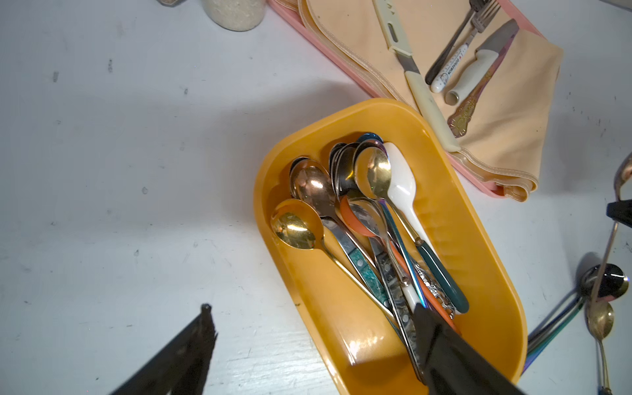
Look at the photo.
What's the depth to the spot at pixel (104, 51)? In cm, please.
~19.8 cm.
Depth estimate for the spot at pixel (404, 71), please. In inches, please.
~10.6 in.
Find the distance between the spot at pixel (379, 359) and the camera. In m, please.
~0.216 m.
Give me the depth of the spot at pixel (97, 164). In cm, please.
~18.5 cm.
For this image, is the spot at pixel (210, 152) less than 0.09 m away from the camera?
No.
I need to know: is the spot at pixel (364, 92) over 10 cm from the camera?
Yes.
